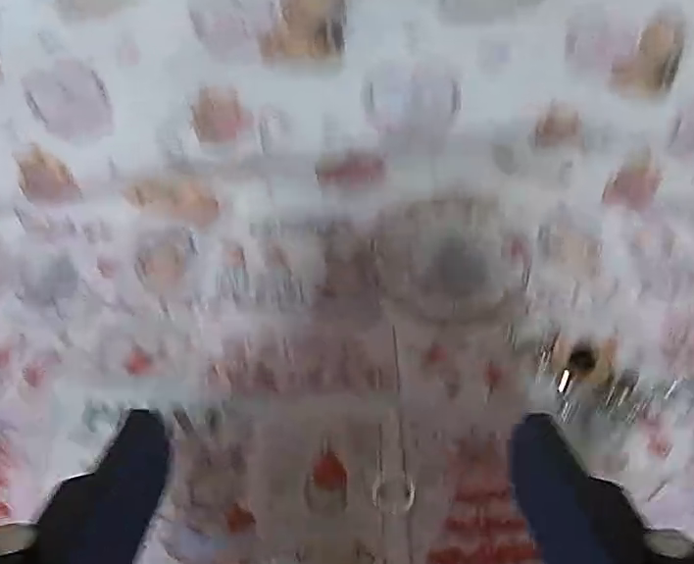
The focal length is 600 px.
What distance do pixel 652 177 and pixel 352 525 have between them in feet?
0.646

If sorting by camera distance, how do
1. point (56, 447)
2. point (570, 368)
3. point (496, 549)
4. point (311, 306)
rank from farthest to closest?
1. point (311, 306)
2. point (570, 368)
3. point (56, 447)
4. point (496, 549)

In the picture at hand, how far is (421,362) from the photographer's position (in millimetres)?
214

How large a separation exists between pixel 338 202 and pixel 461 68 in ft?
0.274

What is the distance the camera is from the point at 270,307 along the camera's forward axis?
230 mm

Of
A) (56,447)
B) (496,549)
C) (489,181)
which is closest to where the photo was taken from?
(496,549)

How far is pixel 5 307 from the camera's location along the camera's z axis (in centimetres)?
23.7

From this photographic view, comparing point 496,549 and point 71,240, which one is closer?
point 496,549

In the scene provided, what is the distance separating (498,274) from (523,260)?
14mm

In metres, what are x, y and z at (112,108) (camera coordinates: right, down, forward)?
(-0.089, -0.065, 0.209)

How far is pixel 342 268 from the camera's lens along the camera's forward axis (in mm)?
243

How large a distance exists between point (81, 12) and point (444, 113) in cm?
13.7

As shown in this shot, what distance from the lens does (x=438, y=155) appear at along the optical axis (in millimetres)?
238

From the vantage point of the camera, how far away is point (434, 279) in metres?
0.239

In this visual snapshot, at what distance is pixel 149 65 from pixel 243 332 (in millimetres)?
104

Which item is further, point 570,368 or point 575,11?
point 570,368

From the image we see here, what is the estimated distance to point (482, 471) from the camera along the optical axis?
0.186m

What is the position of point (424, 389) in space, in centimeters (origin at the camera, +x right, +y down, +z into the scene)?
(2.7, 3.8, 20.6)

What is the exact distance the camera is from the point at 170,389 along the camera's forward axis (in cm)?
20.5

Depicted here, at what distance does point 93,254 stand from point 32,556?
0.668ft

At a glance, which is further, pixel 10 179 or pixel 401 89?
pixel 10 179

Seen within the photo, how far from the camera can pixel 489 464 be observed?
7.37 inches

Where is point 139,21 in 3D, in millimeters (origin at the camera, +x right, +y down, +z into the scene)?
(-71, -89, 183)
